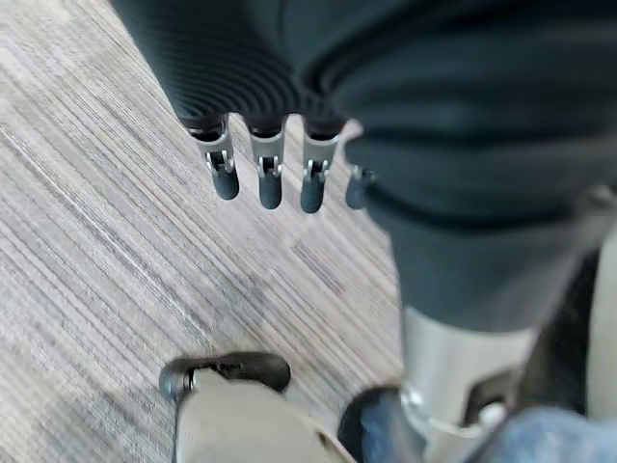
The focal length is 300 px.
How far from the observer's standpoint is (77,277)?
1.336ft

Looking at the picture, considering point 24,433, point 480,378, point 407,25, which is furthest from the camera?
point 24,433

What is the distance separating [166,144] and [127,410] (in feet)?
1.249

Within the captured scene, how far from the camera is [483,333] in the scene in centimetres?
6.1

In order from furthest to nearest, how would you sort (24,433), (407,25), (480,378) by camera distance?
1. (24,433)
2. (480,378)
3. (407,25)

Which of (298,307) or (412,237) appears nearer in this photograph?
(412,237)

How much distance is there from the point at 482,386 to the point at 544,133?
56 millimetres

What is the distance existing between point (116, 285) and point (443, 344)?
0.464m

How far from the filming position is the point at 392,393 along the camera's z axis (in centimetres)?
46.3

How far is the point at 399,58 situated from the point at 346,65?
10 millimetres

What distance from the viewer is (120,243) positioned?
1.409ft

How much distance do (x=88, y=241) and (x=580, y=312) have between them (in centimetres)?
81.4

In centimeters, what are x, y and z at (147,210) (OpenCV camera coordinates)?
(-24.6, -5.7, 44.6)

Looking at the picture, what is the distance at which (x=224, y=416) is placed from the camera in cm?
19.2

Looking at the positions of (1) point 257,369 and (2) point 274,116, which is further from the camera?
(1) point 257,369

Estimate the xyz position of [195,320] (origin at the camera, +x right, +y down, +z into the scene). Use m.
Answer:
(-0.172, 0.103, 0.434)

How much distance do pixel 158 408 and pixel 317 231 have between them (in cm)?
33.8

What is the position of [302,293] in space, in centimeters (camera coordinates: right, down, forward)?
(-2.1, 7.1, 47.9)

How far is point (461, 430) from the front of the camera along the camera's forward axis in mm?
89

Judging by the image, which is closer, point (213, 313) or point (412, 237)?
point (412, 237)

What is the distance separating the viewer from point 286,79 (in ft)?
0.224

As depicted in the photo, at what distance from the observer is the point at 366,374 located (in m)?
0.479

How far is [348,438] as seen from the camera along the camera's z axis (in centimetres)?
44.4
